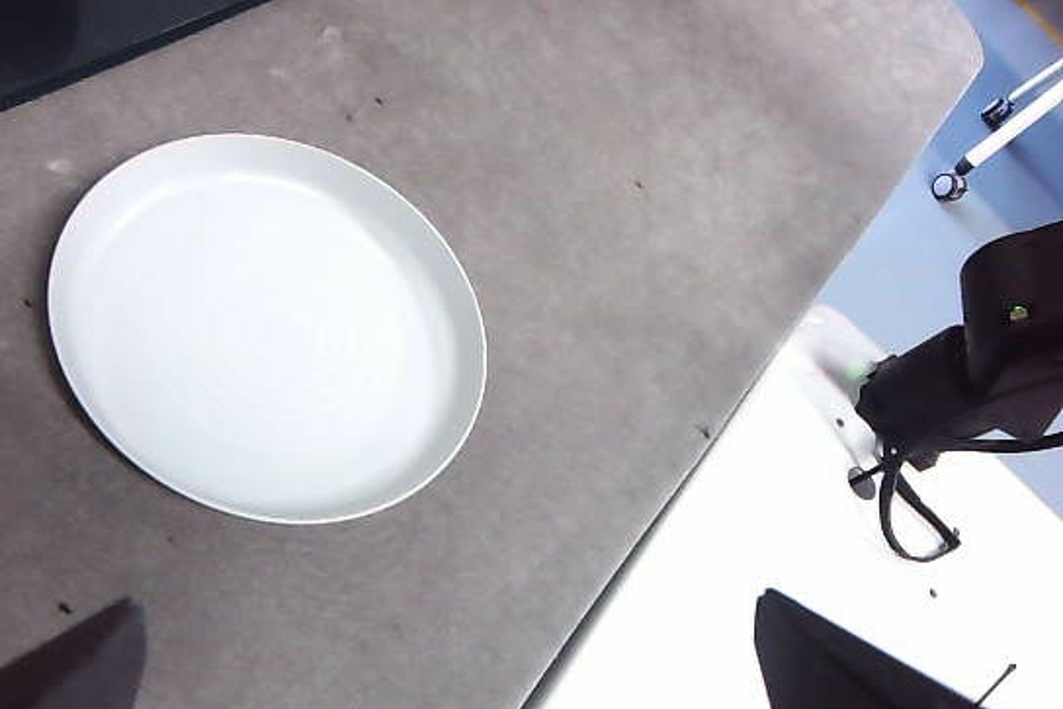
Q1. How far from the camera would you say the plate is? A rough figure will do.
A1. 39 cm

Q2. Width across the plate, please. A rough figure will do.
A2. 19 cm

